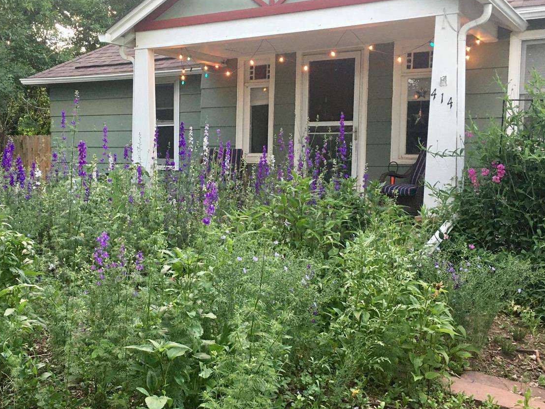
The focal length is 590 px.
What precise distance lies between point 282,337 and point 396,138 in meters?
6.17

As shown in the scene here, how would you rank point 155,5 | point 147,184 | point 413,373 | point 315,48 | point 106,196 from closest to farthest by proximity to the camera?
point 413,373 < point 106,196 < point 147,184 < point 155,5 < point 315,48

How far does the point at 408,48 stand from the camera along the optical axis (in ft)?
27.7

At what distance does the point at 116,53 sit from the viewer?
38.7ft

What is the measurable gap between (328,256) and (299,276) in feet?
4.72

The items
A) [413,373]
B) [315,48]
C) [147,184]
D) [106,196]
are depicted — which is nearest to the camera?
[413,373]

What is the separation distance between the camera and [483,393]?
11.5 ft

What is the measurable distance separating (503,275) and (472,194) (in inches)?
55.0

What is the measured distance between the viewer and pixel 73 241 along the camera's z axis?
415 centimetres

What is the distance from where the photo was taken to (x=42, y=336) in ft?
11.0

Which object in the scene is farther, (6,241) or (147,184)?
(147,184)

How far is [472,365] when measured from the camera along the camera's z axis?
13.1ft

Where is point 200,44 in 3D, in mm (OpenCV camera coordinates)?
(-953, -2105, 7841)

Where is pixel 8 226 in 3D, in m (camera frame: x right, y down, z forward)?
(-1.66, 0.14, 3.62)

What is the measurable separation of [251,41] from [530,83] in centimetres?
405

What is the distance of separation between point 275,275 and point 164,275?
1.97ft

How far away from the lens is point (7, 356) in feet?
8.59

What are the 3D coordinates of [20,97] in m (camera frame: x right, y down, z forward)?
(-7.33, -3.10, 16.85)

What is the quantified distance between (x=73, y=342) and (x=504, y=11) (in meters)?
5.68

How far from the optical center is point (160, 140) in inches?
446

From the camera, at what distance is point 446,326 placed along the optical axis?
363 cm

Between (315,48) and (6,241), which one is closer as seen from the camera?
(6,241)

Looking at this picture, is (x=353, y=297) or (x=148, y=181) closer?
(x=353, y=297)
